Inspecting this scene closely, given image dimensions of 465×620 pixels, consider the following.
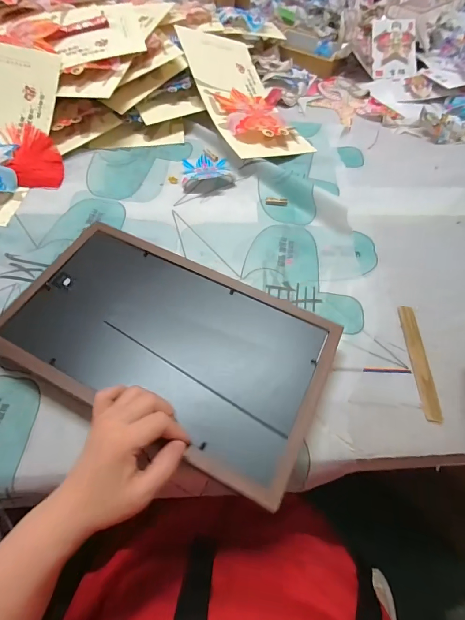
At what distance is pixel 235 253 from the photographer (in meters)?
0.502

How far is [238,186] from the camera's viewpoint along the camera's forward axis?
0.576 meters

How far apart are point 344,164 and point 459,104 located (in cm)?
34.3

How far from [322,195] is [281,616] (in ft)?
1.693

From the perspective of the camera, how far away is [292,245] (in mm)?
513

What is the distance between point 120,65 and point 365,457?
70.3 centimetres

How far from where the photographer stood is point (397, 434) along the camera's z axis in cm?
38.9

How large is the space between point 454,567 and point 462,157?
928 mm

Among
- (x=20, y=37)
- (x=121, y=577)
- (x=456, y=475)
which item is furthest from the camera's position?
(x=456, y=475)

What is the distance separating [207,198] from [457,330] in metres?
0.406

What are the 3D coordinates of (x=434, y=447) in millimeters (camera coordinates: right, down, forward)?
(216, 145, 381)

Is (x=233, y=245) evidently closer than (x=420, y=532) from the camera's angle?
Yes

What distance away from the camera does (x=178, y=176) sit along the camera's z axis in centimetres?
58.4

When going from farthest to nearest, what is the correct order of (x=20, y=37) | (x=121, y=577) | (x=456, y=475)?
(x=456, y=475), (x=20, y=37), (x=121, y=577)

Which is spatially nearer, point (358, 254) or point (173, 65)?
point (358, 254)

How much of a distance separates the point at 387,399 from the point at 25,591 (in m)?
0.373

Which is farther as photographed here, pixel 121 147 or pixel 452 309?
pixel 121 147

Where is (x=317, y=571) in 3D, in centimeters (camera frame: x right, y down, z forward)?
(10.1, 30.7, 42.9)

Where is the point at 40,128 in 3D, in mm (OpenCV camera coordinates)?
(-327, -313, 573)

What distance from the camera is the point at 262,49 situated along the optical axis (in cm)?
78.7

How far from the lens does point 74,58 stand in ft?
1.880

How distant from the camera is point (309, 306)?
0.460 m

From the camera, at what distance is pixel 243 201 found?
1.833 ft
